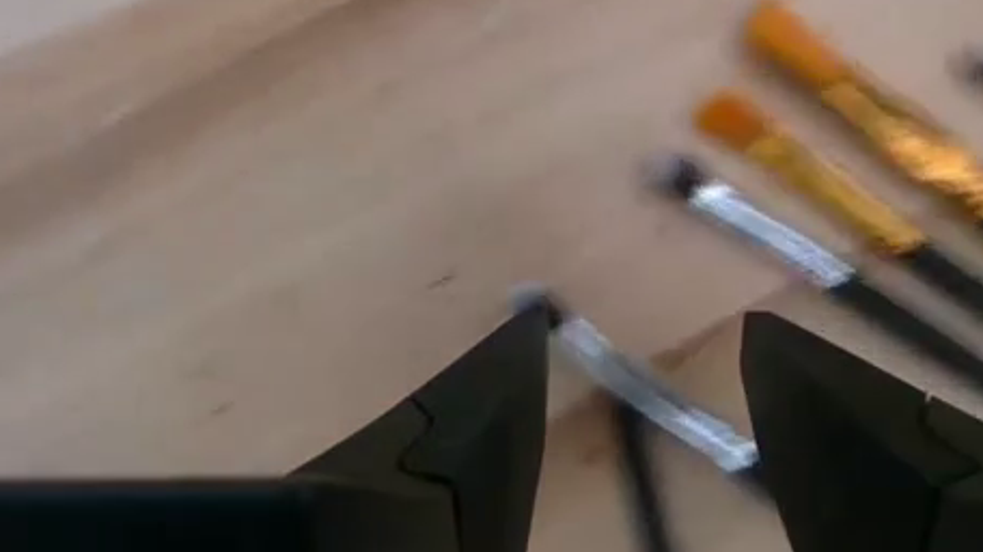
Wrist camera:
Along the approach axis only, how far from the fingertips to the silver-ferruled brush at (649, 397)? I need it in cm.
1.5 cm along the approach axis.
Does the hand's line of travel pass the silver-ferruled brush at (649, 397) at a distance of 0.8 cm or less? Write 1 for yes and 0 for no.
0
